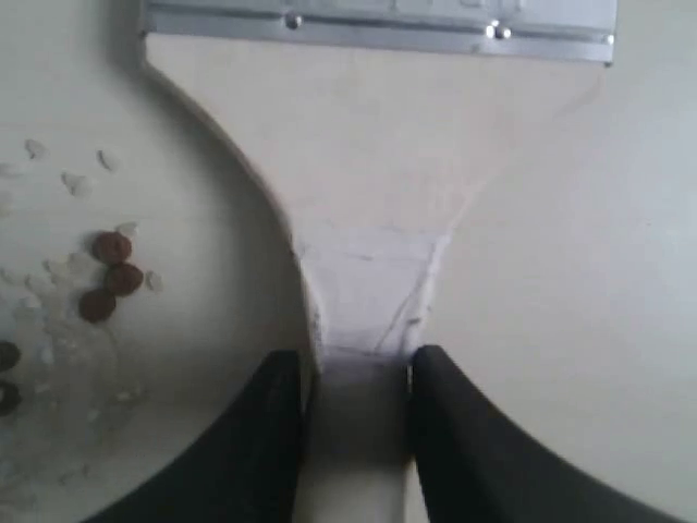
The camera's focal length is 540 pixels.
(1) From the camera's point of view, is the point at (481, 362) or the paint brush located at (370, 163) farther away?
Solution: the point at (481, 362)
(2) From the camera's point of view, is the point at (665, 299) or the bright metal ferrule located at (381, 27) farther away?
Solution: the point at (665, 299)
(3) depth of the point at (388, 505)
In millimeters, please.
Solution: about 104 millimeters
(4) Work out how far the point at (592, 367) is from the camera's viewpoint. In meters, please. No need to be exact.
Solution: about 0.14 meters
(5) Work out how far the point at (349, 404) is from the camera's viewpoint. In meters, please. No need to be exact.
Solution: about 0.10 meters
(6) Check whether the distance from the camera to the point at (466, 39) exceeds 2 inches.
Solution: yes
